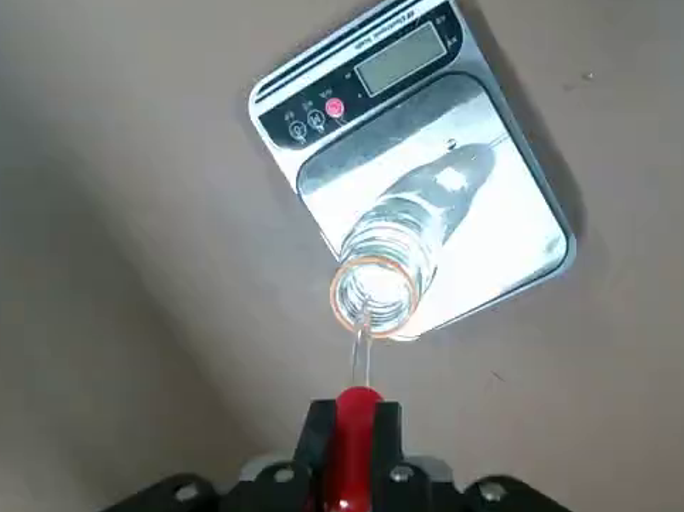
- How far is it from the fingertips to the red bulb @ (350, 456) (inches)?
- 1.0 in
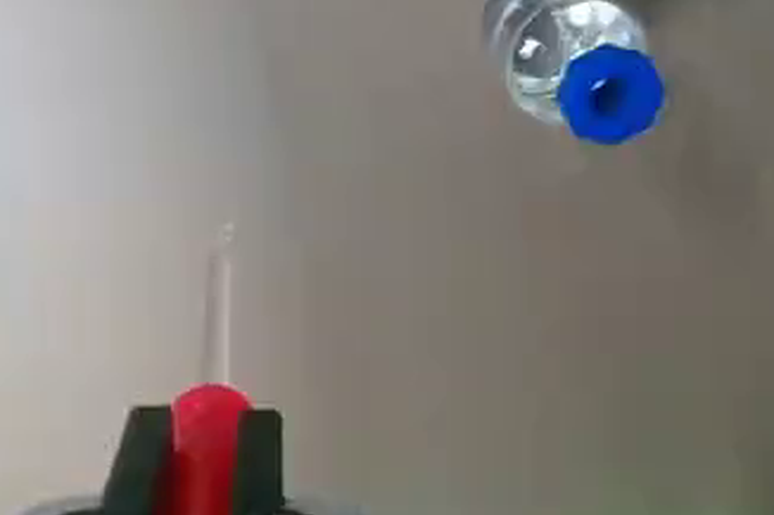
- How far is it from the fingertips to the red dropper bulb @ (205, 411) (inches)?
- 0.5 in
